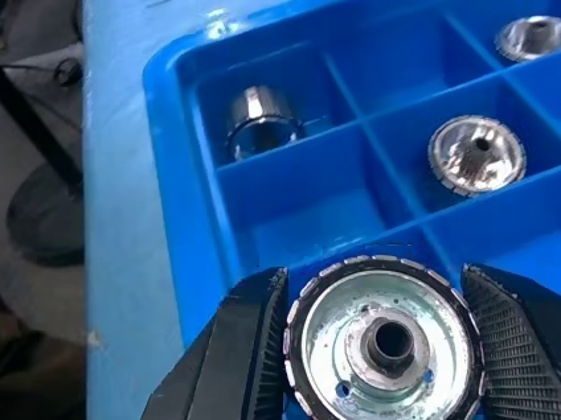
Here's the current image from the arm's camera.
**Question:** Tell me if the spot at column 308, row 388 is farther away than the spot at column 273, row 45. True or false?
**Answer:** False

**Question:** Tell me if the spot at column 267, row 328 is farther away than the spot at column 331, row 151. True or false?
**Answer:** False

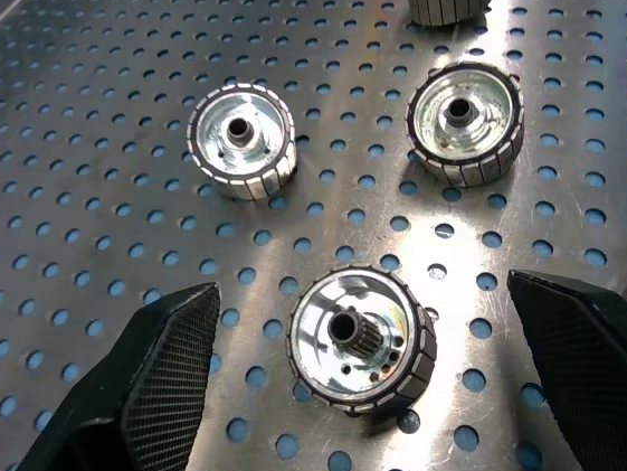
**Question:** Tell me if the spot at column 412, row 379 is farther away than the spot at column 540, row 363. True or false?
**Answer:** True

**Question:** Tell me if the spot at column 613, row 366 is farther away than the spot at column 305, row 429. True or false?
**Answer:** False

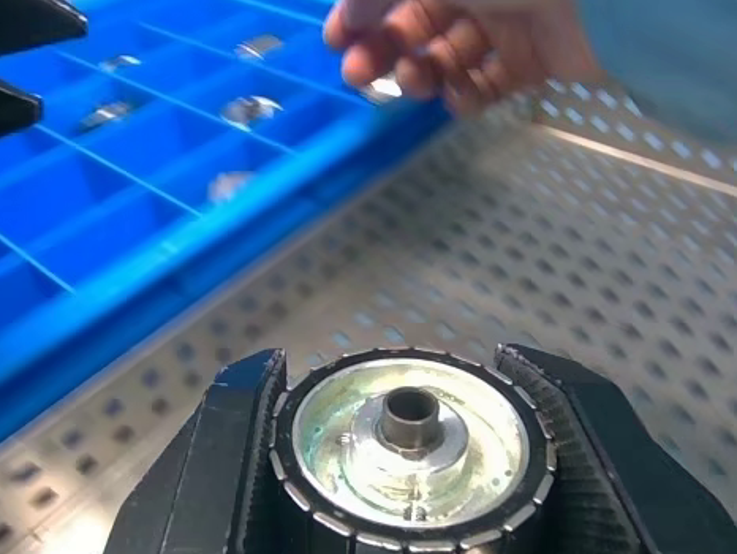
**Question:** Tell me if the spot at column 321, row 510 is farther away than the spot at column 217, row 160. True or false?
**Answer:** False

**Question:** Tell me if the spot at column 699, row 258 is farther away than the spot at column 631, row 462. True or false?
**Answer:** True

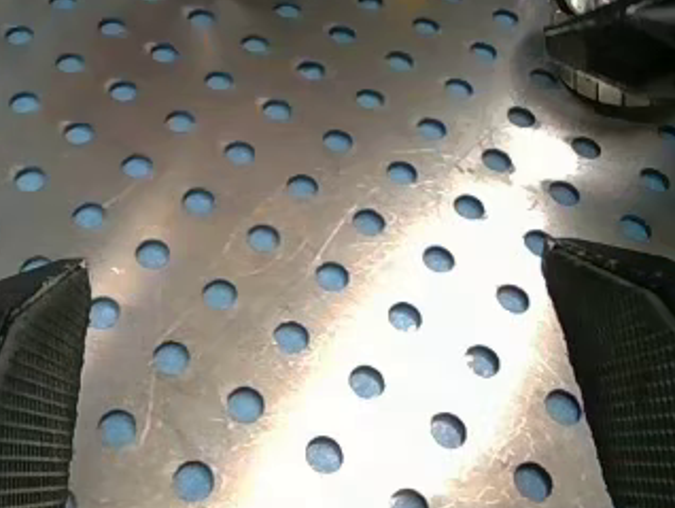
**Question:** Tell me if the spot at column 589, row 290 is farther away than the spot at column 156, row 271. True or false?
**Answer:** False

